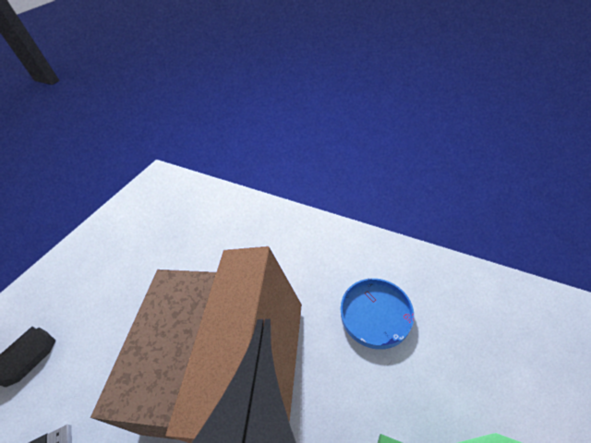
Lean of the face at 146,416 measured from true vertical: 90°
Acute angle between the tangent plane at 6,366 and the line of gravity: 89°
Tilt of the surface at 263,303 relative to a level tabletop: 79°
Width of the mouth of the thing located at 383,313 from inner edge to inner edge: 48 mm
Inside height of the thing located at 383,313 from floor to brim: 6 mm
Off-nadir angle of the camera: 41°
